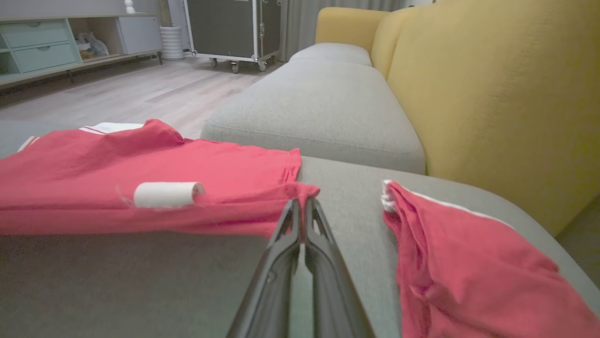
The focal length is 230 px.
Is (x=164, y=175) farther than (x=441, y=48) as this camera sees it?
No

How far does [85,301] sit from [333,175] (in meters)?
0.278

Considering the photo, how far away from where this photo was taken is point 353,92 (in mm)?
748

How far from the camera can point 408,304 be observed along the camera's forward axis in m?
0.162

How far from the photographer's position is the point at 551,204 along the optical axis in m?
0.428

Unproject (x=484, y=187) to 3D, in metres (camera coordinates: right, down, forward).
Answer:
(0.364, 0.000, 0.448)

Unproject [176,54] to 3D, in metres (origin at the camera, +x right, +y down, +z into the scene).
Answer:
(-1.536, -1.651, 2.807)

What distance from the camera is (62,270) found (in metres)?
0.173

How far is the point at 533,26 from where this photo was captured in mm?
328

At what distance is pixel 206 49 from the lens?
7.739ft

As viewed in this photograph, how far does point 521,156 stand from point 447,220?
13.23 inches

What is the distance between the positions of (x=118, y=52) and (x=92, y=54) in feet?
0.733

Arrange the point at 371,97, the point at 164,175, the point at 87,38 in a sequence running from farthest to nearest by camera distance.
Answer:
1. the point at 87,38
2. the point at 371,97
3. the point at 164,175

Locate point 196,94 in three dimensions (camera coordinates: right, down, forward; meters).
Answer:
(-0.807, -0.726, 1.788)

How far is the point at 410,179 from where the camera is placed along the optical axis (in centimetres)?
35.8

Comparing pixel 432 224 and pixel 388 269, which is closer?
pixel 432 224

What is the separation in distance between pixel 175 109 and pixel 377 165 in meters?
1.491

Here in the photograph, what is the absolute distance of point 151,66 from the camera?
2487 mm

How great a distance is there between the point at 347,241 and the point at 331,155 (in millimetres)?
315

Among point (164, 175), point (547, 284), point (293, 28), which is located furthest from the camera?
point (293, 28)

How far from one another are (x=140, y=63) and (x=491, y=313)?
11.438 ft

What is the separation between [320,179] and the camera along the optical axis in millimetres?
311

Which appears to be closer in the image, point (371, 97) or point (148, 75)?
point (371, 97)
